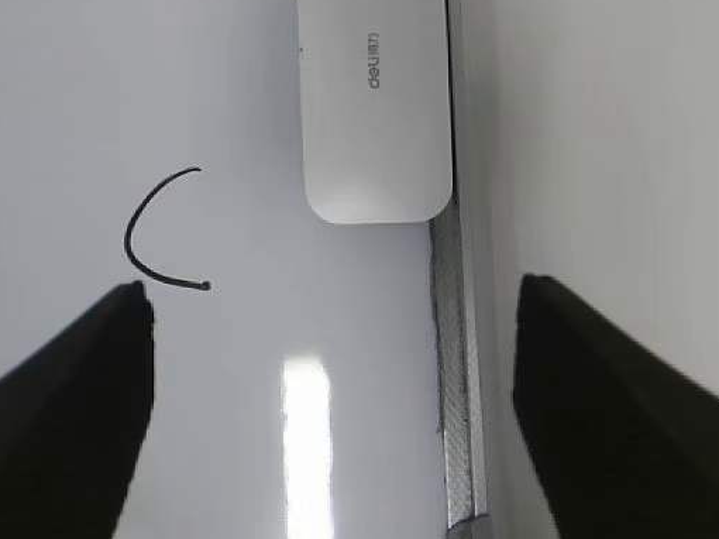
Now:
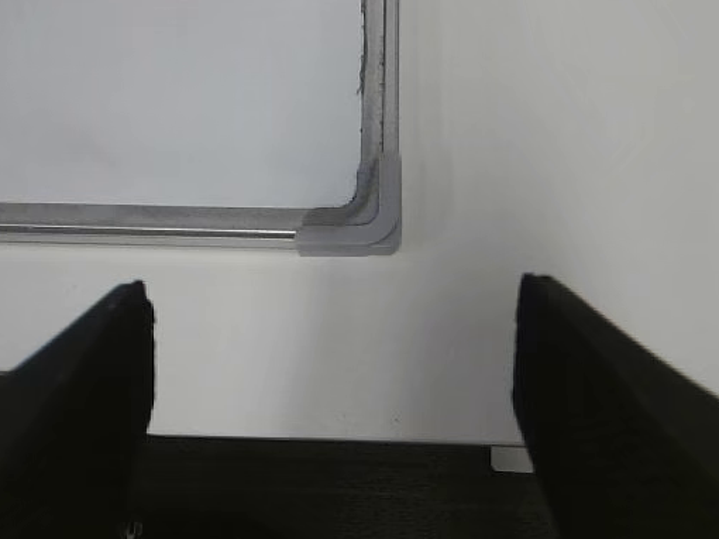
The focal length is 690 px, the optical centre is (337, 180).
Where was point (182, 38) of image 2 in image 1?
[221, 361]
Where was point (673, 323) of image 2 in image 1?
out of view
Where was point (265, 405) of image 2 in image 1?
out of view
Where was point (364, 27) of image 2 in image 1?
[438, 352]
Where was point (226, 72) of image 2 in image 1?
[282, 412]
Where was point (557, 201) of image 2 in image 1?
out of view
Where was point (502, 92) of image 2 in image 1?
hidden
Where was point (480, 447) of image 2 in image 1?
out of view
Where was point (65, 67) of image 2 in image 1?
hidden
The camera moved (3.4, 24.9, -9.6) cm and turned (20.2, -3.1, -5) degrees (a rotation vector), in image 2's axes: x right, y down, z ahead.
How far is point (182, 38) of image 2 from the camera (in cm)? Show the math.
Match in image 1: (221, 361)
Lens distortion: small
Corrected for the turn = (221, 361) rotated by (-20.2, 3.1, 5) degrees = (213, 646)
Disparity in y = 646 − 38 = 608 px
Pixels from centre = 646 − 180 = 466 px
Depth = (focal length × move down − pixels from centre × move ahead) ÷ disparity = (690 × 24.9 − 466 × (-9.6)) ÷ 608 = (17181 − (-4473.6)) ÷ 608 = 21654.6 ÷ 608 = 35.6 cm
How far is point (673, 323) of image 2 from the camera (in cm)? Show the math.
Match in image 1: out of view, so can't triangulate
Depth by eye ≈ 28.4 cm
